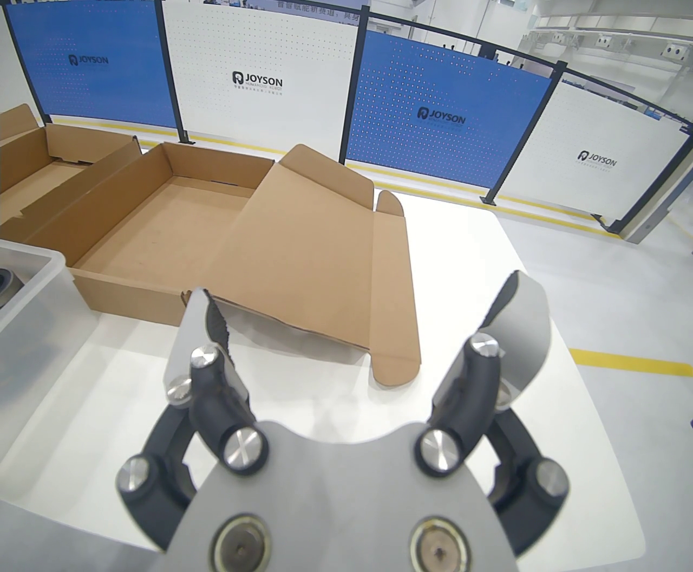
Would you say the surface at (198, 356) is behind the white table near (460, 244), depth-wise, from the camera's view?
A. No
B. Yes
A
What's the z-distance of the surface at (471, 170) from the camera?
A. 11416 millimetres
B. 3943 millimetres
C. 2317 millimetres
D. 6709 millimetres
C
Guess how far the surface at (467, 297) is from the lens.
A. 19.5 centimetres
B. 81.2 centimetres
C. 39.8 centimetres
C
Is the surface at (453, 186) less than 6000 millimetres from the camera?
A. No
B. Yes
B
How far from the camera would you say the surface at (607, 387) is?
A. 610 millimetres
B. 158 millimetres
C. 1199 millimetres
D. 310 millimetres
C
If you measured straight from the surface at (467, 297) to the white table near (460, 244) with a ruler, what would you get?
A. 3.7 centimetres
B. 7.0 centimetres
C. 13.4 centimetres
C
